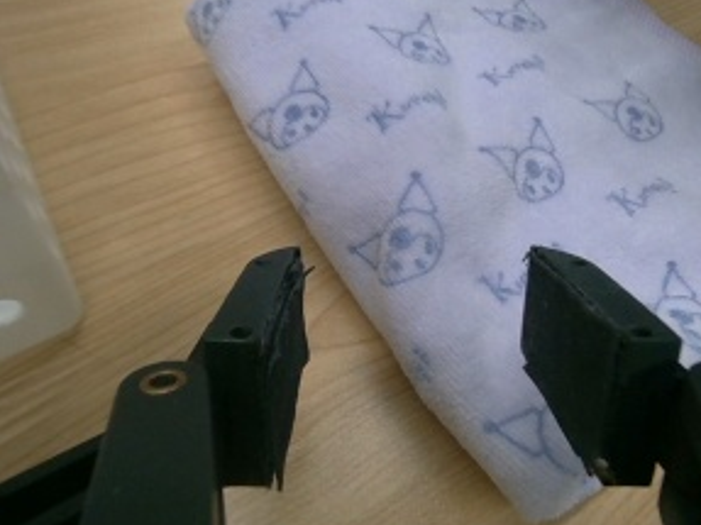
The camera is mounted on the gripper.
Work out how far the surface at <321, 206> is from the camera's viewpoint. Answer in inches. 6.0 inches from the camera.
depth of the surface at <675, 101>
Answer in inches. Estimated at 7.5 inches.
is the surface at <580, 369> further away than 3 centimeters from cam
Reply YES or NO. YES
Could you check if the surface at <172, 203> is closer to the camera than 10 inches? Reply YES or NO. YES
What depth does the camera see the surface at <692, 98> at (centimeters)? The camera is 19.1 centimeters from the surface at <692, 98>.
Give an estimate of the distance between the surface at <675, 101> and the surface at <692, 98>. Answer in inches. Looks like 0.3 inches.
